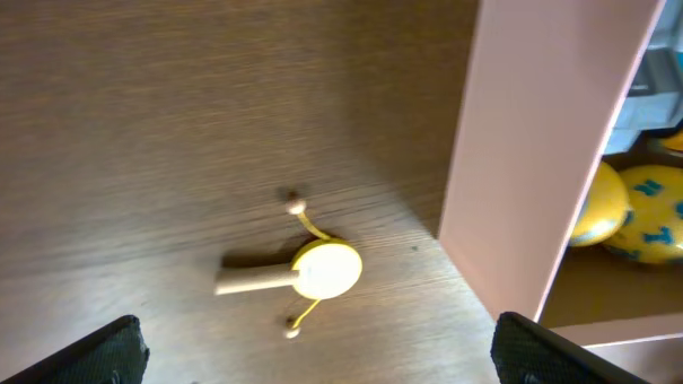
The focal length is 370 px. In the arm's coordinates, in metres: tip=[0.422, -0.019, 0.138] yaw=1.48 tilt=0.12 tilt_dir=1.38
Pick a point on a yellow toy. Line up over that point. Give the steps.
Yellow toy: at (646, 241)
Spot straight below the gripper: (292, 150)
Gap right in the image ~ 0.213 m
Gap up in the image ~ -0.045 m
Image right, in the arm's axes = (cos(yaw), sin(yaw)) = (cos(1.48), sin(1.48)) = (0.091, 0.996)
Image up, in the arm's axes = (-sin(yaw), cos(yaw)) = (-0.996, 0.091)
Move = gap right * image right + gap up * image up = 0.213 * (0.091, 0.996) + (-0.045) * (-0.996, 0.091) = (0.064, 0.208) m
Goal = tip + move = (0.422, -0.019) + (0.064, 0.208) = (0.486, 0.189) m
Length of the move = sqrt(0.064**2 + 0.208**2) = 0.218 m
Lined up before moving (within 0.02 m)? 0.218 >= 0.02, so no
